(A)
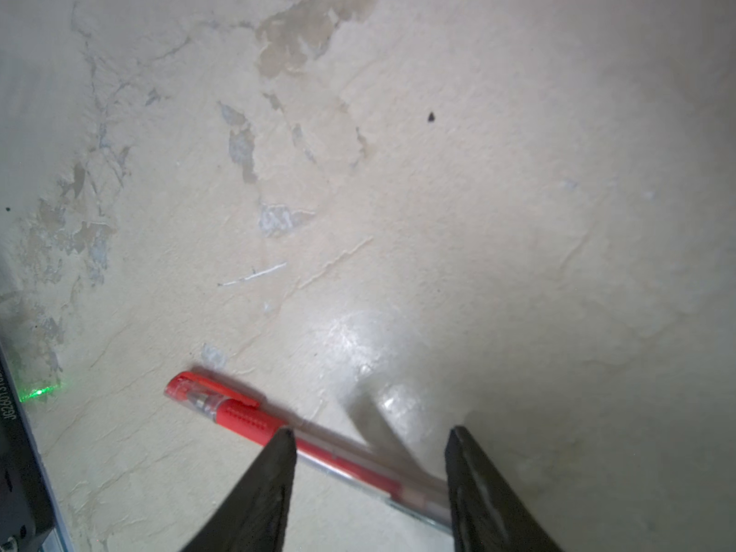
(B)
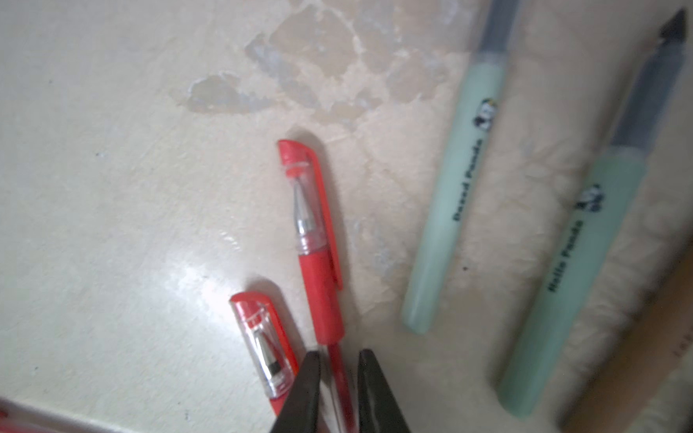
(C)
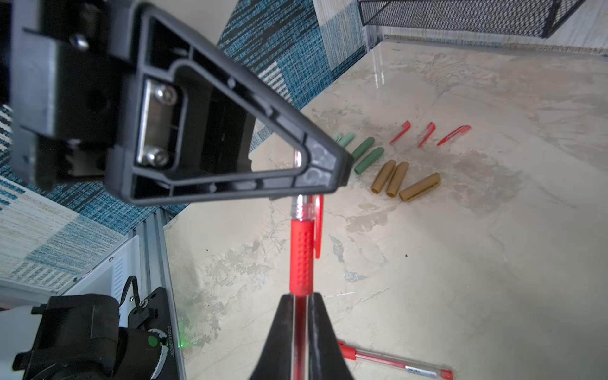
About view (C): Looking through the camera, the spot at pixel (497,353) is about 19.0 cm away.
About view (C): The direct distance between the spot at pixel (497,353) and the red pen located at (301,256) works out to 23.1 cm.
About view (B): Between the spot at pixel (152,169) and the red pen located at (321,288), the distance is 7.9 cm.
